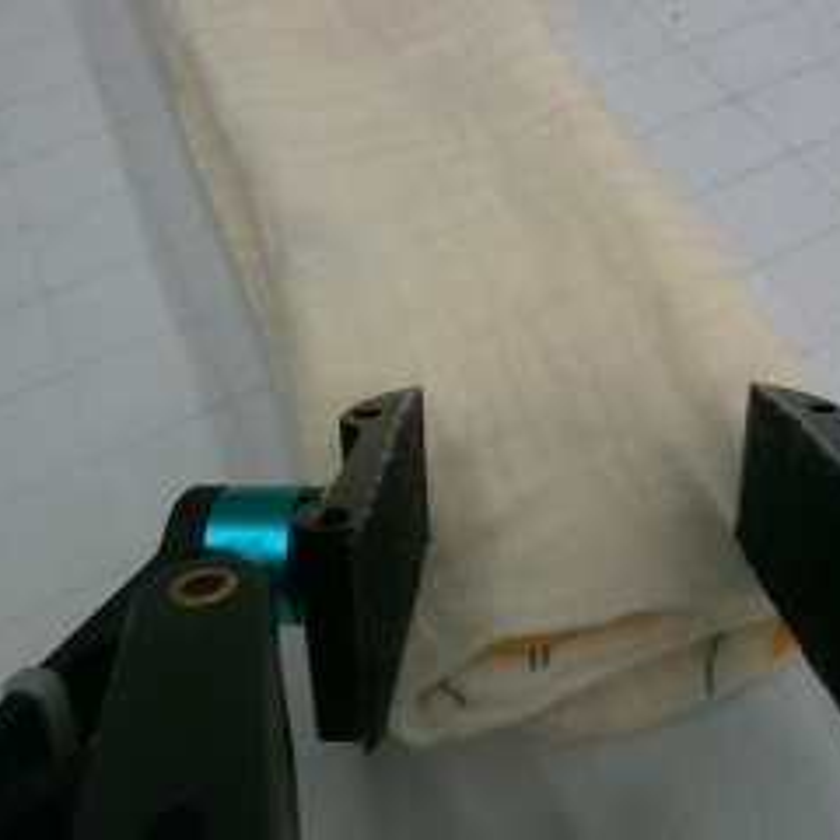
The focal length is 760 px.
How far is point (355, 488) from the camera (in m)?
0.075
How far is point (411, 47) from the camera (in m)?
0.170
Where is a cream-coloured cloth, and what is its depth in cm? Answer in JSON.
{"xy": [477, 260], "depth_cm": 13.6}
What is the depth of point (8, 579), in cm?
11.4
